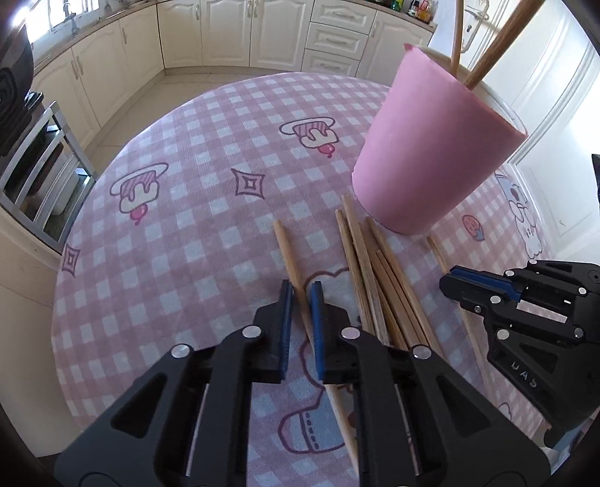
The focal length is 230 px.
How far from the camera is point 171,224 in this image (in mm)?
132

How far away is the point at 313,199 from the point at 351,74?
1.713 m

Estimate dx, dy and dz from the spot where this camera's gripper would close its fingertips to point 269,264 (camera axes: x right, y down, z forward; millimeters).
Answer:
(-18, -16, 1)

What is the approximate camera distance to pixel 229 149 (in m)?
0.167

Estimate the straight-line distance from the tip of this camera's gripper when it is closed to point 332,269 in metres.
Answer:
0.022

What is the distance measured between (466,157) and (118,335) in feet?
0.690

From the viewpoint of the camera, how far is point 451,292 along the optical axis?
0.429 feet

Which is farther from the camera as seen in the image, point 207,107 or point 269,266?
point 207,107

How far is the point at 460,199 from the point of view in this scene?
120mm

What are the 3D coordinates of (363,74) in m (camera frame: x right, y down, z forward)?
(0.449, -1.143, 1.375)

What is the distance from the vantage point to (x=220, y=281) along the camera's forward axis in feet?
0.401

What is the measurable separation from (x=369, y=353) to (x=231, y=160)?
0.501ft

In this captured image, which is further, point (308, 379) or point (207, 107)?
point (207, 107)

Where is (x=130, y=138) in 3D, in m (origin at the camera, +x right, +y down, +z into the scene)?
(-1.050, -0.570, 1.048)

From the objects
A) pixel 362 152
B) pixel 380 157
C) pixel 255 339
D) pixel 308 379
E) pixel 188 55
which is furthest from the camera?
pixel 188 55

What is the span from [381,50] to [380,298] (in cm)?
171.8

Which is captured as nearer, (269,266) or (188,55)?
(269,266)

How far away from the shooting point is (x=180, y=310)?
11.1 centimetres

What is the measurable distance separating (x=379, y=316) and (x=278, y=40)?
1.772 meters

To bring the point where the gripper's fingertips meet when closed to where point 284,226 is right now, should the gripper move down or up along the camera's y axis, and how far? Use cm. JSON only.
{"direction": "up", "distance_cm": 3.7}

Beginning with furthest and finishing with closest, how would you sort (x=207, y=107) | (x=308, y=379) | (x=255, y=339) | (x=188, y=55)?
(x=188, y=55)
(x=207, y=107)
(x=308, y=379)
(x=255, y=339)

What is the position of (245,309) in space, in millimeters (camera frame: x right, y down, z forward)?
(-30, 42, 118)

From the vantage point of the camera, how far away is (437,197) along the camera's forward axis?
0.384ft

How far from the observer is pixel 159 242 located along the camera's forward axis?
0.412 feet

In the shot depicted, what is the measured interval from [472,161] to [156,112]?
168.0 cm

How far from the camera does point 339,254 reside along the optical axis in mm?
141

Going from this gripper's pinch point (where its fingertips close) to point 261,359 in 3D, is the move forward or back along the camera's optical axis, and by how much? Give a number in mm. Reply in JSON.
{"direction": "back", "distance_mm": 61}
